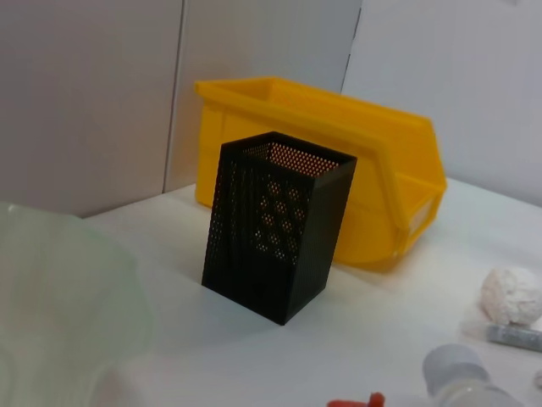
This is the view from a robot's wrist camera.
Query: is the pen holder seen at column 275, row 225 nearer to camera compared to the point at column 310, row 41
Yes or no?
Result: yes
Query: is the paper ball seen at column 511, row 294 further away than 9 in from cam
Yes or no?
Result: yes
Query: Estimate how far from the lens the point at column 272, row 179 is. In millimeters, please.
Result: Depth: 323 mm.
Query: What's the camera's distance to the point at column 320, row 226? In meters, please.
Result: About 0.345 m.
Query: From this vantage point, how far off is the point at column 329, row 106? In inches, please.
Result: I'd estimate 21.2 in.
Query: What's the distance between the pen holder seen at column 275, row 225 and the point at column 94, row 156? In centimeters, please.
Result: Approximately 18.7 cm.
